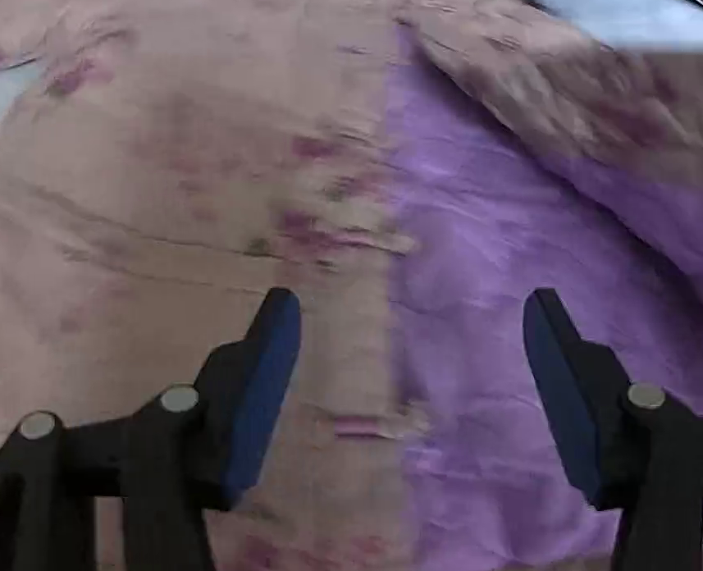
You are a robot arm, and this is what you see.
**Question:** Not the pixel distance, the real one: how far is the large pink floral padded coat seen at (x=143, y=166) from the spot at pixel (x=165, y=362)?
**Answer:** 4.2 inches

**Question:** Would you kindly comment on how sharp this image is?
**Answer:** The image is rather soft and blurry, with little fine detail.

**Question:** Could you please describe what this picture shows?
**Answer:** Two dark gripper fingers are held over a beige floral fabric item with pink markings and a purple area beside it.

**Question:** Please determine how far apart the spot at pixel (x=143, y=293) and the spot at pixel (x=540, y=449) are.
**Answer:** 7.9 inches

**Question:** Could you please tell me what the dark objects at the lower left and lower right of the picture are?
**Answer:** Gripper fingers

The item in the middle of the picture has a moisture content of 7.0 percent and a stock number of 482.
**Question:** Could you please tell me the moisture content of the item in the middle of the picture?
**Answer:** 7.0 percent

